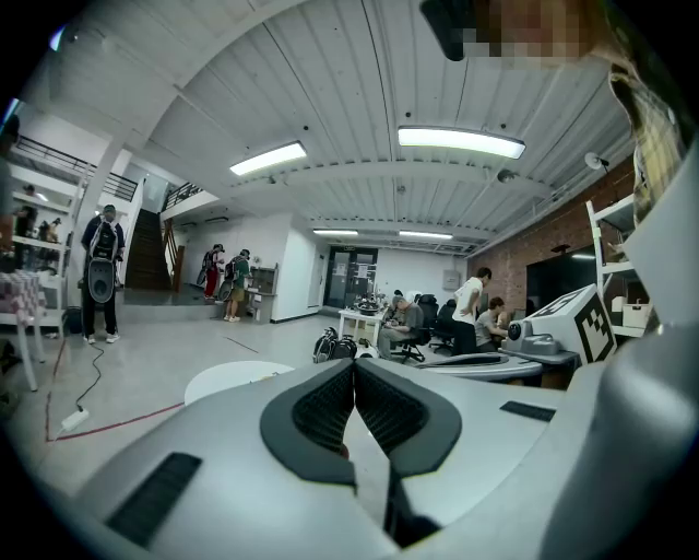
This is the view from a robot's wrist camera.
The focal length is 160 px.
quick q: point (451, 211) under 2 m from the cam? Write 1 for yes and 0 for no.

0

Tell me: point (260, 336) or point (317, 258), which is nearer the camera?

Point (260, 336)

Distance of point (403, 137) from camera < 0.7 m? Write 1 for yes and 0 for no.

0

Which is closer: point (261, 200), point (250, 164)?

Point (250, 164)

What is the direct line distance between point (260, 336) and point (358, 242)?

3.7 m

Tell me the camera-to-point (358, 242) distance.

5.1 m

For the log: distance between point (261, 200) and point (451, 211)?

4.2 m

